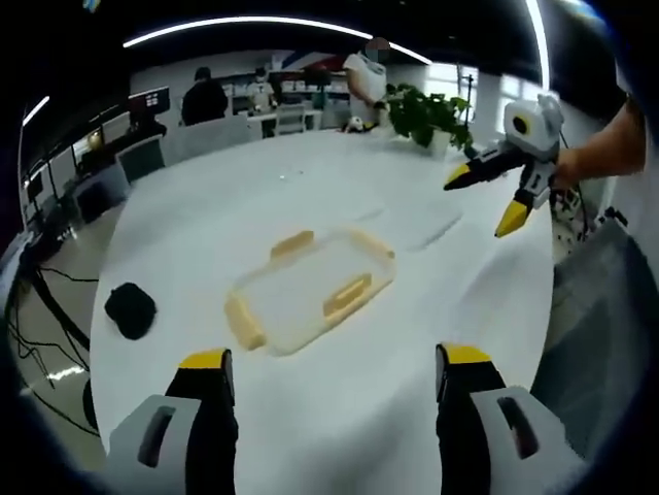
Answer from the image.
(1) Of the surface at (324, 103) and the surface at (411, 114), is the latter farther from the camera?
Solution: no
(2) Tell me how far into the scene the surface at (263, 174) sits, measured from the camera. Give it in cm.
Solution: 51.6
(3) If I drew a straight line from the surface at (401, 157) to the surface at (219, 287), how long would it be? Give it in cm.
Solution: 68.6
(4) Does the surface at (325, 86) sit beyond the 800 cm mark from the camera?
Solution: no
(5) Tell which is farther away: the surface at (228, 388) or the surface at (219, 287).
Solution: surface at (219, 287)
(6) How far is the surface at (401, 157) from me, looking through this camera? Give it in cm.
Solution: 68.6
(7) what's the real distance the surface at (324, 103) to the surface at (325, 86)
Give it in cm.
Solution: 51.0
